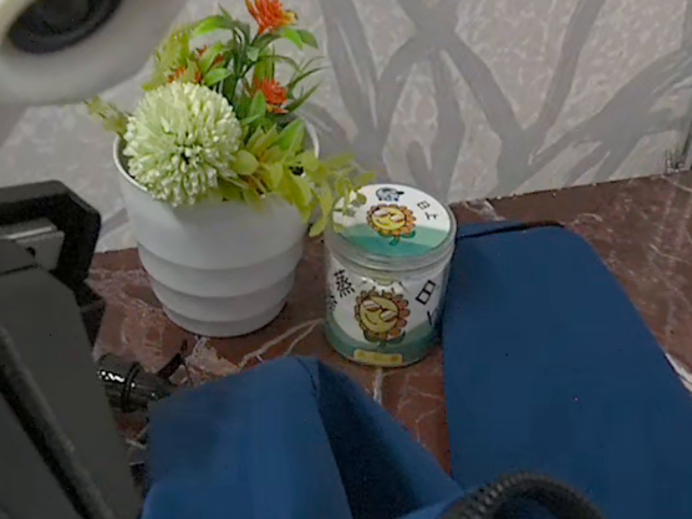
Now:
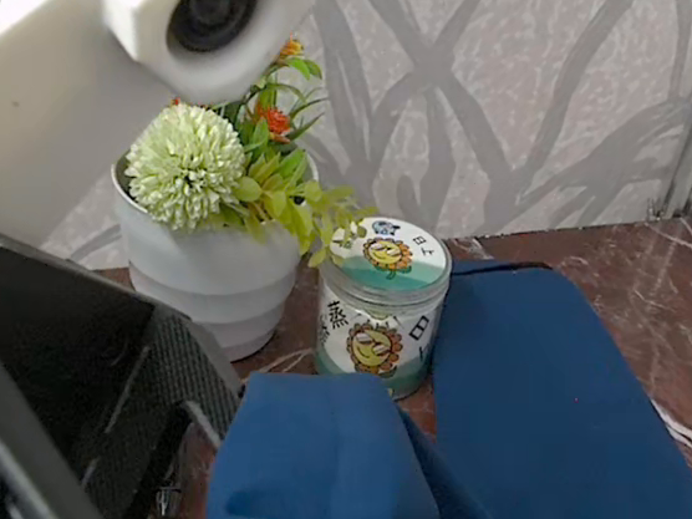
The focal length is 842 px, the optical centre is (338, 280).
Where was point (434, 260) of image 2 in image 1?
[439, 224]
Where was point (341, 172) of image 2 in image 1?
[349, 140]
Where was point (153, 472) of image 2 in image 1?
moved
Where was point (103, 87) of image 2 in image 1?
moved
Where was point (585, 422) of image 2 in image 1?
[597, 379]
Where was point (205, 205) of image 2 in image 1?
[203, 181]
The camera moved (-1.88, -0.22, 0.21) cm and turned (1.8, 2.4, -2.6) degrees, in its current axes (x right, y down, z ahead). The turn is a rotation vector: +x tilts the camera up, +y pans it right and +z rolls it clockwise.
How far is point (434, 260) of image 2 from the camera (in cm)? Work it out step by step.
Match in image 1: (439, 224)
Lens distortion: small
With the camera's turn undone = (439, 224) rotated by (-1.8, -2.4, 2.6) degrees = (405, 255)
Parallax in x = 405 - 434 = -29 px
Pixels from centre = 405 - 338 = 67 px
Depth = (focal length * move right - pixels from centre * move ahead) / parallax = (842 * (-1.88) - 67 * 0.21) / (-29) = (-1582.96 - 14.07) / (-29) = -1597.03 / (-29) = 55.1 cm
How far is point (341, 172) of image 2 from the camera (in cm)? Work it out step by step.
Match in image 1: (349, 140)
Lens distortion: small, but non-square pixels can throw off triangulation
Estimated depth ~ 73.2 cm
